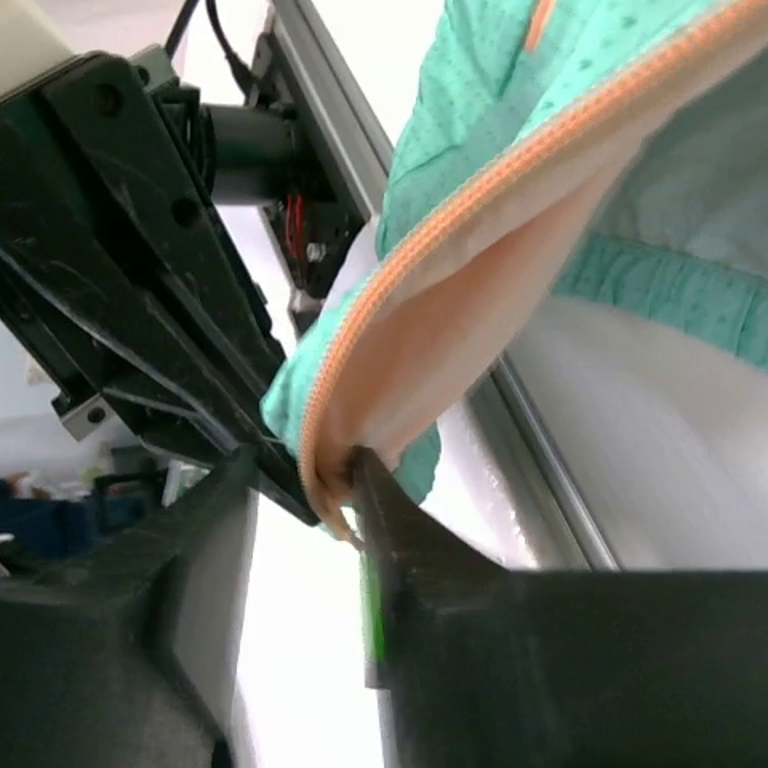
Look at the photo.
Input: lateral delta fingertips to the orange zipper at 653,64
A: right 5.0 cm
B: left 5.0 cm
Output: A
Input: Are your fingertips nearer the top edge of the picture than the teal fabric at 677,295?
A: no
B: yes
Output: A
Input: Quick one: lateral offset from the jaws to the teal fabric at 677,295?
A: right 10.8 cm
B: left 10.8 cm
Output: A
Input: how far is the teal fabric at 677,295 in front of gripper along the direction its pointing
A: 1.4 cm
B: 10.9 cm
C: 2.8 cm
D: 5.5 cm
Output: D
